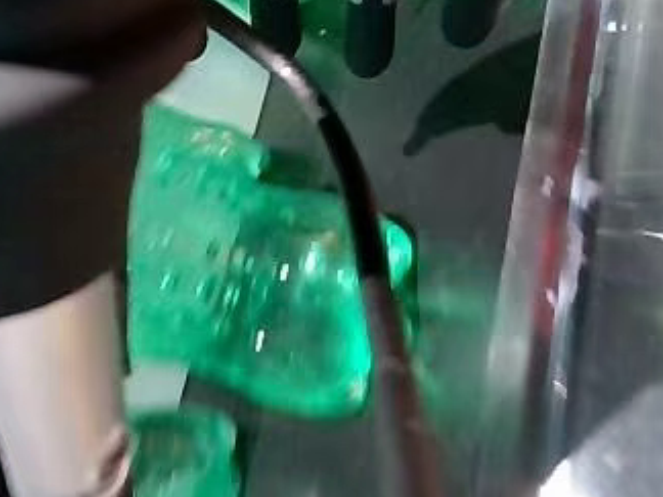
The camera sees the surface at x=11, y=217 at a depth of 2 inches.
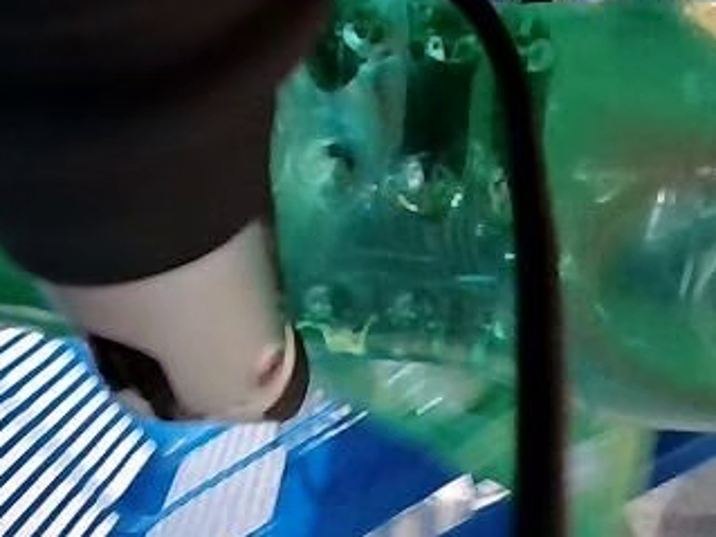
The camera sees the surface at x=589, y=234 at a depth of 4 inches.
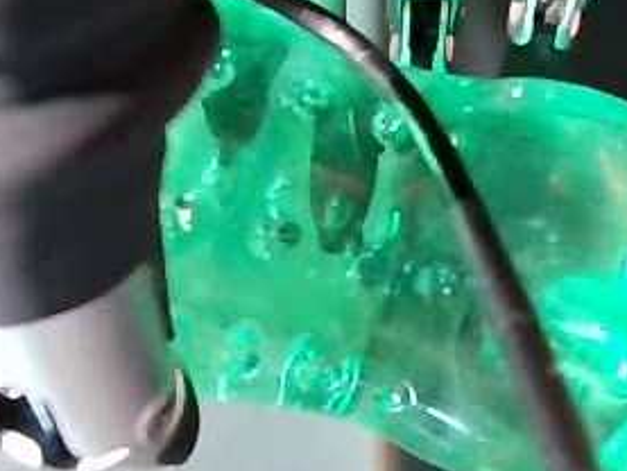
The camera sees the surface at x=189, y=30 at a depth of 3 inches.
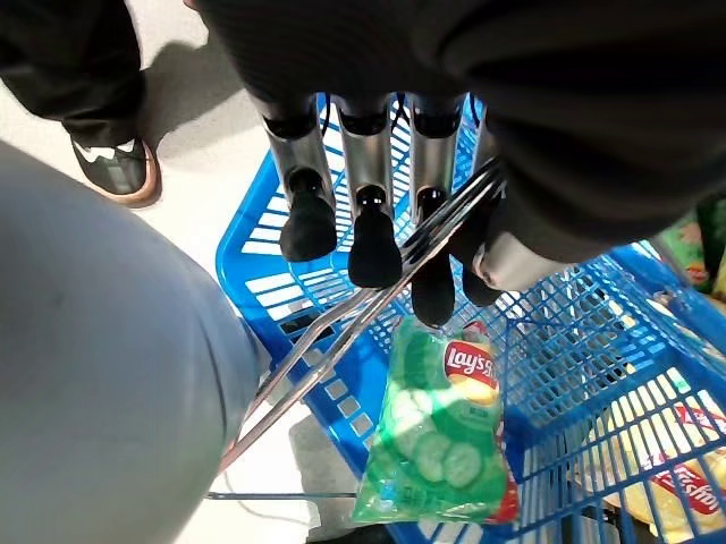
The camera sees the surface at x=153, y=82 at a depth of 27 inches.
